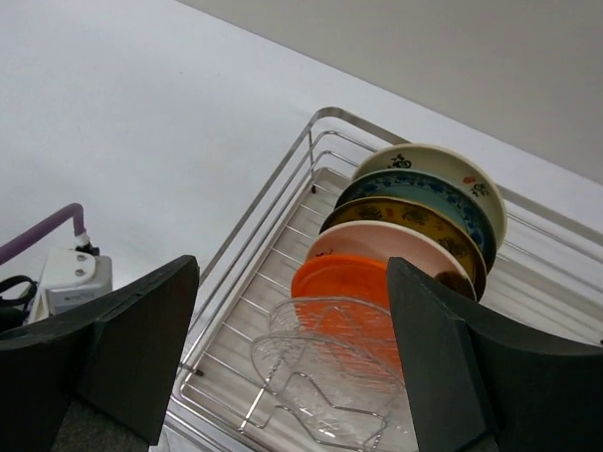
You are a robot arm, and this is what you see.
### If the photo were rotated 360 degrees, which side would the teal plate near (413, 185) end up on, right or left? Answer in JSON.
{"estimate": "right"}

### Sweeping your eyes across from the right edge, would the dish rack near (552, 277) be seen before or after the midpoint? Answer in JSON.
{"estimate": "before"}

